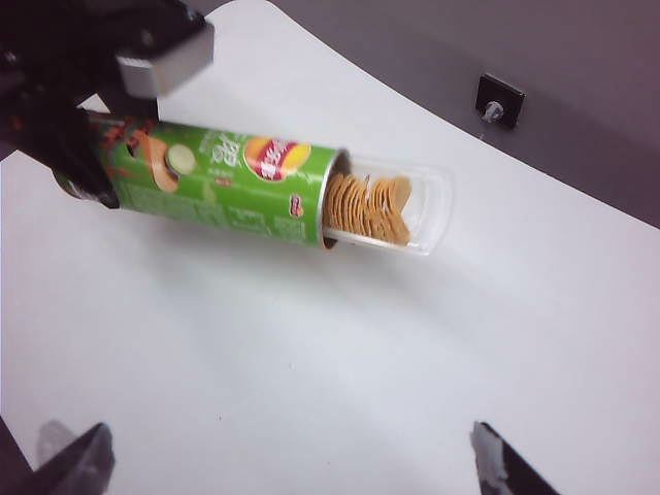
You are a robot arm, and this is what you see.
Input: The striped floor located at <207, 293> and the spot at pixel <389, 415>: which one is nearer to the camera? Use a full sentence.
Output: No striped floor in view, so I can't say.
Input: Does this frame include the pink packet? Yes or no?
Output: No
Input: Distance of the chips located at <366, 206> from the lens? Use a full sentence.
Output: Judging by eye, the chips located at <366, 206> are 26.2 centimetres from the camera.
